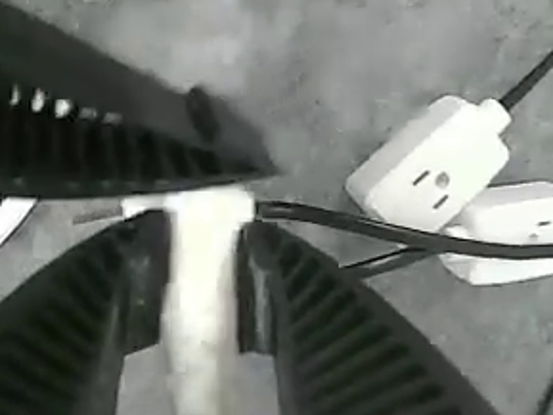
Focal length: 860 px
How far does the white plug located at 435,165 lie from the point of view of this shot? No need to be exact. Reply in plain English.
The distance between the lens and the white plug located at 435,165 is 29 cm.

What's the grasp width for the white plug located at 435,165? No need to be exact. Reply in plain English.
The width of the white plug located at 435,165 is 3 cm.

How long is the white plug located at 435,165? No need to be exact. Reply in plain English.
Measured end to end, the white plug located at 435,165 is approximately 6 cm.

